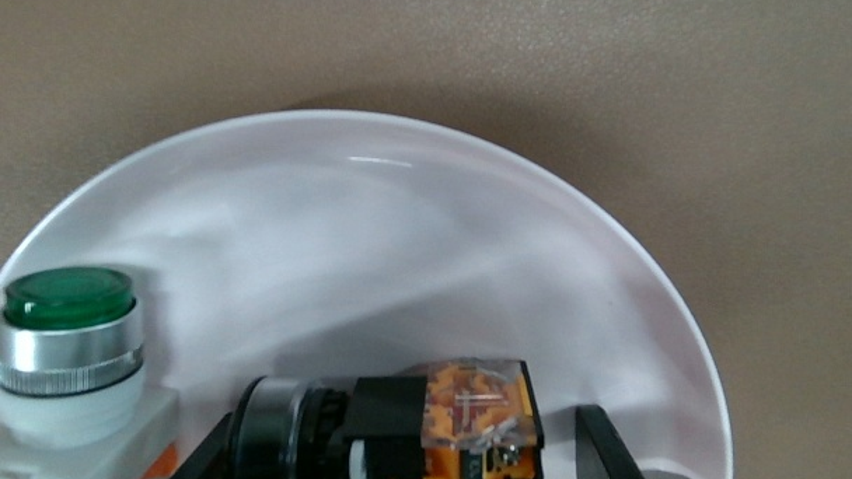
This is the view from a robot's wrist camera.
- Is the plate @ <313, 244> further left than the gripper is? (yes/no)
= Yes
